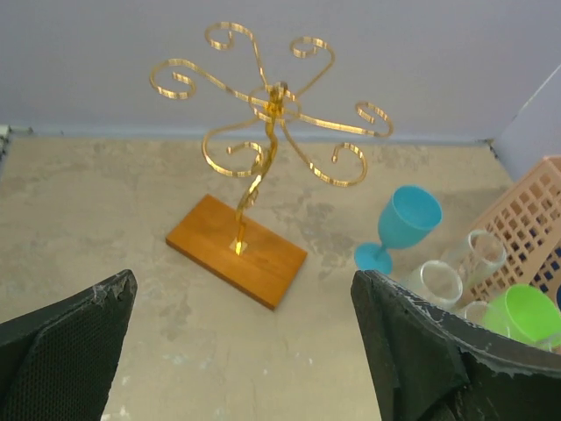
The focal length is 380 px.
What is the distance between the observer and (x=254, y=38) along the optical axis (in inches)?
26.42

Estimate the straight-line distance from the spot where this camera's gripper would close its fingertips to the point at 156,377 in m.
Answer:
0.44

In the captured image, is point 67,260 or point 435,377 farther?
point 67,260

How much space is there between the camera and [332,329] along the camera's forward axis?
0.60 metres

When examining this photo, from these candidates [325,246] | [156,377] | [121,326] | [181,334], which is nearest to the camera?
[121,326]

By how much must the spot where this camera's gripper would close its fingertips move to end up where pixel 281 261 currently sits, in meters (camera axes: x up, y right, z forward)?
(-0.060, 0.013, 0.485)

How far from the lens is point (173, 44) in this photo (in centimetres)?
64.9

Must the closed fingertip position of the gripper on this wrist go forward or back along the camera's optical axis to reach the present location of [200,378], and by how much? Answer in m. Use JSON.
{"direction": "forward", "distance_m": 0.366}

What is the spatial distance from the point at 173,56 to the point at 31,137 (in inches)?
12.34

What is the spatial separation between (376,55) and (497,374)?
784 mm

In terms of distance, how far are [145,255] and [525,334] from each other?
0.55 meters

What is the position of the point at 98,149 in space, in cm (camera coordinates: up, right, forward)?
(11.7, -35.0, 71.5)

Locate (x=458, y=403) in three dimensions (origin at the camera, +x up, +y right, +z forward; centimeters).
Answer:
(-3.9, 3.7, 7.7)

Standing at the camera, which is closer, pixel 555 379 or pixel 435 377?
pixel 555 379

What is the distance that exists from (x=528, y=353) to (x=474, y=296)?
2.221ft

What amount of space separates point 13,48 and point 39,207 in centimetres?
25.9

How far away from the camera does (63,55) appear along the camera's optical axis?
62.3 cm

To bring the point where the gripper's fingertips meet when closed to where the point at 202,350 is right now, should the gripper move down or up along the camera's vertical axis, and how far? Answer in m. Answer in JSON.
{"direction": "down", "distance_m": 0.175}

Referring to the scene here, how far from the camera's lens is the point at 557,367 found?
0.06 metres

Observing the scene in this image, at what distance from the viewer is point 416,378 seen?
0.10 metres

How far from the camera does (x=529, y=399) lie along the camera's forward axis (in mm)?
56

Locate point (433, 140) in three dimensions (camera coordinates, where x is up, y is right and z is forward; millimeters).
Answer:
(178, 391, 971)

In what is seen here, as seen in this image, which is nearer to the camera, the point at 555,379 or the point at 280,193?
the point at 555,379

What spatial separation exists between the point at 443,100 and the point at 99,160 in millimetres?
765

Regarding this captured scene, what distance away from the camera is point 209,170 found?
742 millimetres

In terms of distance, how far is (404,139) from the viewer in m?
0.95

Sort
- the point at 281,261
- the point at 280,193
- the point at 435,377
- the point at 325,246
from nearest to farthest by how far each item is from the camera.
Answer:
the point at 435,377, the point at 281,261, the point at 325,246, the point at 280,193
